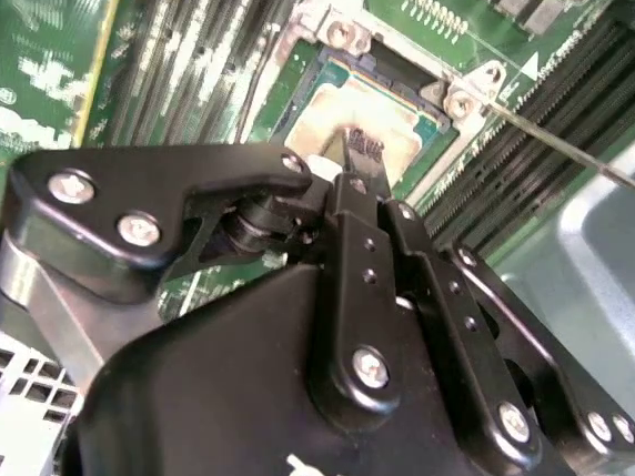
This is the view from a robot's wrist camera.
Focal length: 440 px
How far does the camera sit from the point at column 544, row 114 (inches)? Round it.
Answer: 6 inches
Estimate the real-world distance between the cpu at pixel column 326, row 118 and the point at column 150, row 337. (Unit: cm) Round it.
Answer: 10 centimetres
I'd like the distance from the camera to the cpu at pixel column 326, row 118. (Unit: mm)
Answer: 148 millimetres
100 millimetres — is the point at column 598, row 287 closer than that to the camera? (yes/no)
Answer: no
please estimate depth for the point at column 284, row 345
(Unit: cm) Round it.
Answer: 7 centimetres
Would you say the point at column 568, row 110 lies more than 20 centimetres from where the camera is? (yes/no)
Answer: no
